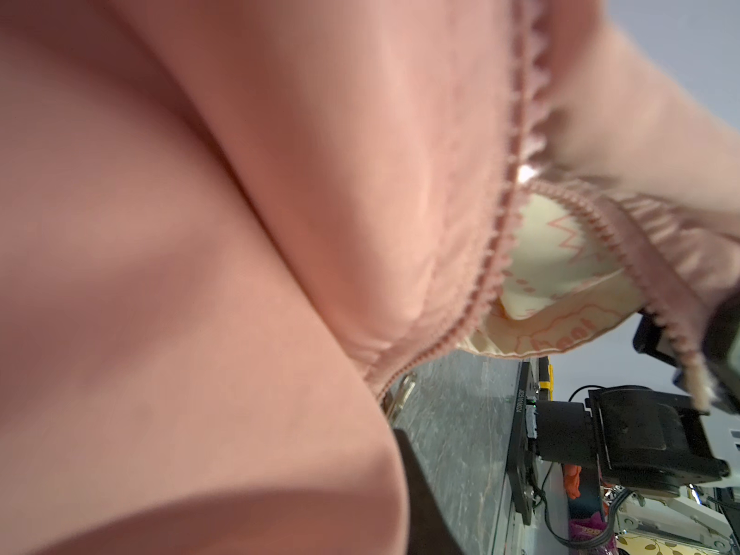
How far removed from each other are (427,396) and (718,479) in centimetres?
30.9

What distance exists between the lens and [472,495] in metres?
0.21

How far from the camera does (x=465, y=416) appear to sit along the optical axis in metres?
0.22

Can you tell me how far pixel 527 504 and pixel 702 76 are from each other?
23.58 inches

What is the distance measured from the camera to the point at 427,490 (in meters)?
0.07

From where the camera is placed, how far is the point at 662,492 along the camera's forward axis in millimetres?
299

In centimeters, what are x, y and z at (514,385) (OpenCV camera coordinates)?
(16.9, 11.9, 37.6)

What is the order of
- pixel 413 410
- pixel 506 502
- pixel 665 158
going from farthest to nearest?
pixel 506 502
pixel 413 410
pixel 665 158

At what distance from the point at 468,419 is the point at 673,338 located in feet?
0.54

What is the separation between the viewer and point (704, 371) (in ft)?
0.25

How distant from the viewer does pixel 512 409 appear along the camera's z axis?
35.1 cm

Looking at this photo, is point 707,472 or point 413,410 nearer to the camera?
point 413,410

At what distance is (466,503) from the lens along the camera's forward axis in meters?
0.20

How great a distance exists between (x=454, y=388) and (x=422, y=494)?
14.3cm

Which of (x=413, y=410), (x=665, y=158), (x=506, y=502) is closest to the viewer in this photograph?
(x=665, y=158)

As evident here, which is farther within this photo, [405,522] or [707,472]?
[707,472]

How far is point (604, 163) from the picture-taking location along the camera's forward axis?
63 millimetres

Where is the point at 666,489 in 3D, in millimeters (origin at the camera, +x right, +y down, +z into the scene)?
(269, 180, 296)

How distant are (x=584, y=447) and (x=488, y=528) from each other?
180 millimetres

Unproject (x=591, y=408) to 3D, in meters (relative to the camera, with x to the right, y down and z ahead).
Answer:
(0.240, 0.133, 0.350)

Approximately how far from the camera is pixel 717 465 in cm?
28.2

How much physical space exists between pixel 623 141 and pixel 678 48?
643 millimetres
